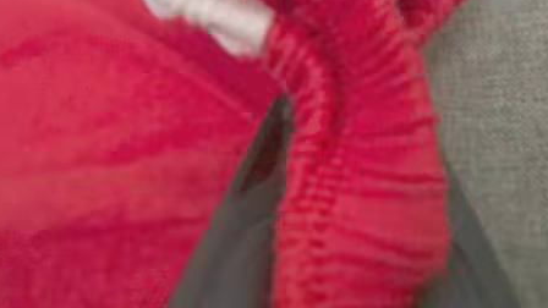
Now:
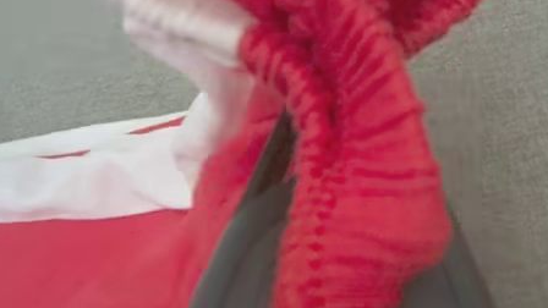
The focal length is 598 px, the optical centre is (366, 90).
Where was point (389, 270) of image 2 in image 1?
on the gripper
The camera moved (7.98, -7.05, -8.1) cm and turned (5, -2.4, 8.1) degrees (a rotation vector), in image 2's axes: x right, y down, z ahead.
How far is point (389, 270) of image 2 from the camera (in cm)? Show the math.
In image 1: it moves with the camera, so can't triangulate
Estimated depth ≈ 6.8 cm
